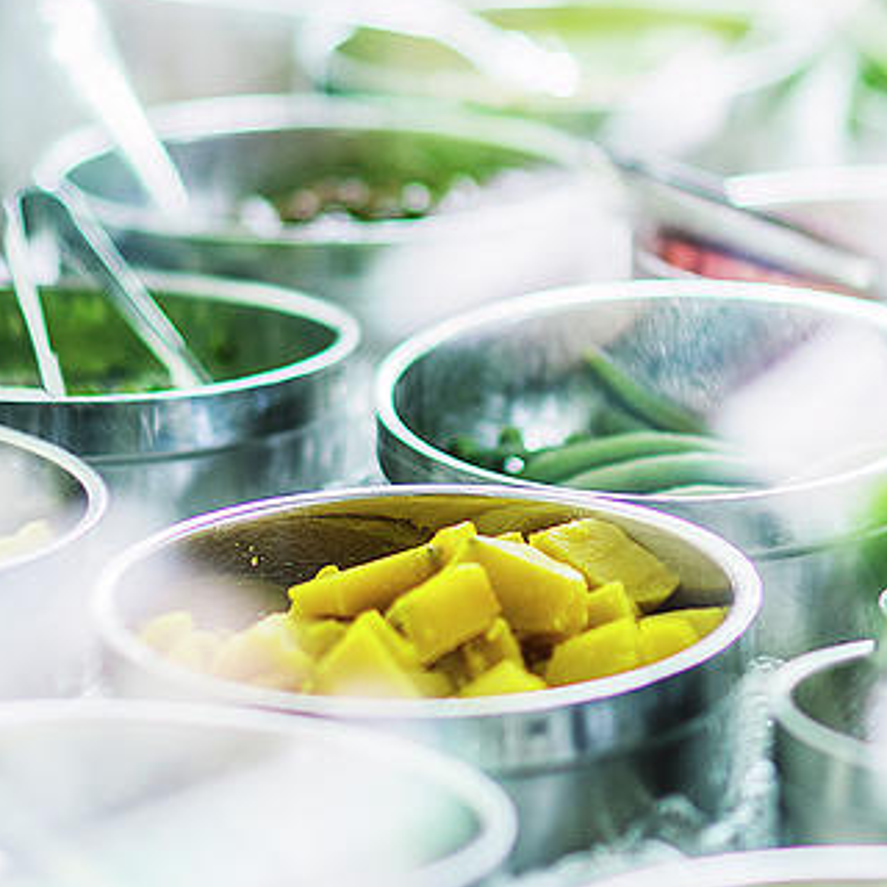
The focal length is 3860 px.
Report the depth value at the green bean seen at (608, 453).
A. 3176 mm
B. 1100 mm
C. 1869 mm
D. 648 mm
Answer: B
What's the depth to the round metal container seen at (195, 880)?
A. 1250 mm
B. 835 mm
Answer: B
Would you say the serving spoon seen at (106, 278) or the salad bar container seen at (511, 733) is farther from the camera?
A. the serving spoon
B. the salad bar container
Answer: A
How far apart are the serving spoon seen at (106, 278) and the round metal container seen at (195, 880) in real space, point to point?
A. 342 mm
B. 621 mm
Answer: A
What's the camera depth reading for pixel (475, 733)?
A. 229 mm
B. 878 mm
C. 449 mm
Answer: B
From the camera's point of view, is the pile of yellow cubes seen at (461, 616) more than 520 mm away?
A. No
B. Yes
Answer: B
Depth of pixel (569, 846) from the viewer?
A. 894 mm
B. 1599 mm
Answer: A
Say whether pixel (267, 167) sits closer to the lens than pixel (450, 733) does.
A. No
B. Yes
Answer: A
